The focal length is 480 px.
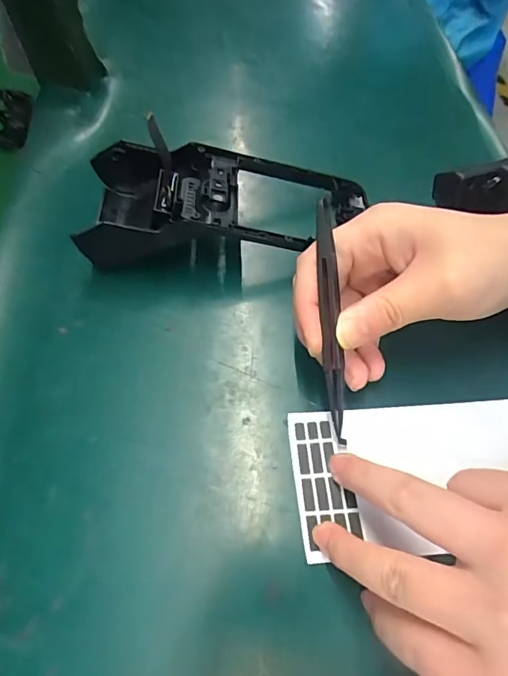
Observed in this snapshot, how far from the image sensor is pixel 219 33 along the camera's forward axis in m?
0.45

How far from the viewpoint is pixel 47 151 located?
14.31 inches

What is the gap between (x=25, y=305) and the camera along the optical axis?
0.28m

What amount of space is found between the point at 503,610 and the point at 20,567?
18.7 centimetres

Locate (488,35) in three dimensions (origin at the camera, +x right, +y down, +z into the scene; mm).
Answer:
(448, -580, 905)

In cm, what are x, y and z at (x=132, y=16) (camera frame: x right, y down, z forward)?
(-12.4, -33.0, 48.2)

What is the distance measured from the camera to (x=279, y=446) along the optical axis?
0.24m

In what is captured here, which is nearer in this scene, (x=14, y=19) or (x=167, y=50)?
(x=14, y=19)

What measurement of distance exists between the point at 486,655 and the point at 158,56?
52.5 cm

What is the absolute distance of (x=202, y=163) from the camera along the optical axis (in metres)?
0.31

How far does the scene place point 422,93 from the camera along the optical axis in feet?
1.36

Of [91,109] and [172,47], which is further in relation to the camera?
[172,47]

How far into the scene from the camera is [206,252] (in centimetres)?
28.5

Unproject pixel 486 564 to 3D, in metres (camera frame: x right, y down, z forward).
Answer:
(0.074, 0.072, 0.156)

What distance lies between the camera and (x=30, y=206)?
33.0 centimetres

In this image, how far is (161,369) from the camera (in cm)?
26.3

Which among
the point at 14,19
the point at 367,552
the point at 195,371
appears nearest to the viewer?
the point at 367,552

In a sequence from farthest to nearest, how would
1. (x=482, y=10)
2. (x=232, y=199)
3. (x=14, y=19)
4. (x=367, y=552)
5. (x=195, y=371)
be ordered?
(x=482, y=10) → (x=14, y=19) → (x=232, y=199) → (x=195, y=371) → (x=367, y=552)

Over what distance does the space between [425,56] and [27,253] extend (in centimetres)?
39.4

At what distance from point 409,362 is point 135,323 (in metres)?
0.15

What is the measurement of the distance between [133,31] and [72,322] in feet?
1.19

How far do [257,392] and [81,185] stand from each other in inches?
7.99

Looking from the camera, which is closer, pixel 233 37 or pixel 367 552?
pixel 367 552
